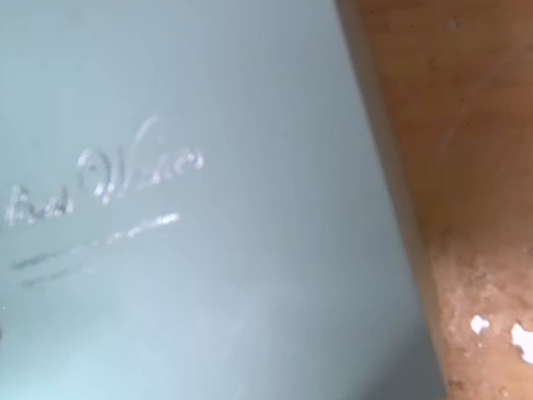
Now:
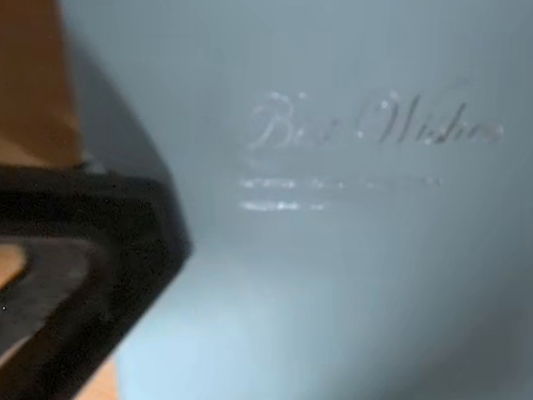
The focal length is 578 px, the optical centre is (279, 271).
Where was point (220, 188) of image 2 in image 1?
out of view
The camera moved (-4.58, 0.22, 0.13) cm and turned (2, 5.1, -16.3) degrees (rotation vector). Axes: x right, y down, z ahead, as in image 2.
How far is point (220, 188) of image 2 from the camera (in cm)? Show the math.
Same point in image 1: out of view, so can't triangulate
Depth ≈ 9.2 cm
